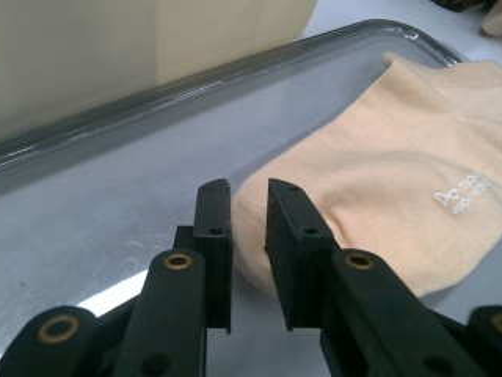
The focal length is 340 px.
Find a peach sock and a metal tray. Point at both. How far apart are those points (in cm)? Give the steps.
Peach sock: pixel (397, 164), depth ≈ 12.4 cm
Metal tray: pixel (36, 211), depth ≈ 12.9 cm
Offset across the image ≈ 13.6 cm
Depth offset = 12.9 - 12.4 = 0.5 cm
Straight-line distance = √(offset across the image² + depth offset²) = √(13.6² + 0.5²) = 13.6 cm
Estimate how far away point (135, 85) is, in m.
0.156
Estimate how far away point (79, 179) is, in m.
0.138
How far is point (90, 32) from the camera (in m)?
0.123
